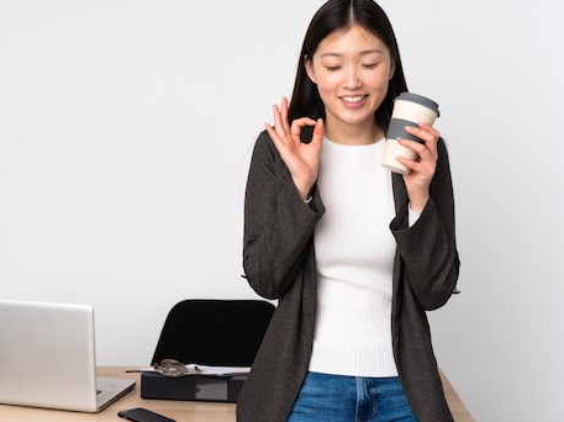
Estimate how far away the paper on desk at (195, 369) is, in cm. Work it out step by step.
Edge pixels: (125, 370), (250, 370)
Physical span ≈ 30.3 cm
Apparent span = 250 - 125 = 125 px
Focal length ≈ 980 px
Distance from the camera = focal length * physical span / apparent span = 980 * 30.3 / 125 = 237.6 cm
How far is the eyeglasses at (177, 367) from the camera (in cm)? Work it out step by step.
Edge pixels: (155, 364), (199, 374)
Physical span ≈ 11.0 cm
Apparent span = sqrt((199 - 155)^2 + (374 - 364)^2) = 45 px
Distance from the camera = focal length * physical span / apparent span = 980 * 11.0 / 45 = 239.6 cm
